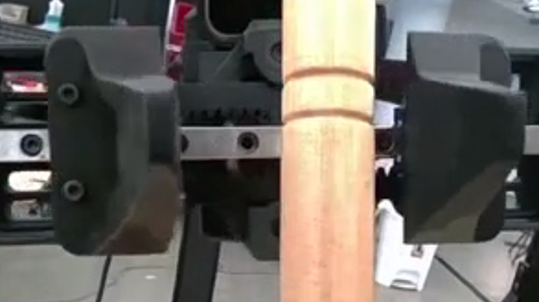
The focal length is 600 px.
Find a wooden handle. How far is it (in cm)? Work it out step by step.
Pixel: (328, 181)
Endpoints: (280, 265), (372, 265)
Size in pixels = 372 - 280 = 92 px
Real size ~ 1.5 cm
Depth = focal length * real size / size in pixels = 600 * 1.5 / 92 = 9.8 cm
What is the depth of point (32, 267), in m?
3.244
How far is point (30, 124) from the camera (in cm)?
17.8
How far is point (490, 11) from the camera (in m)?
5.349
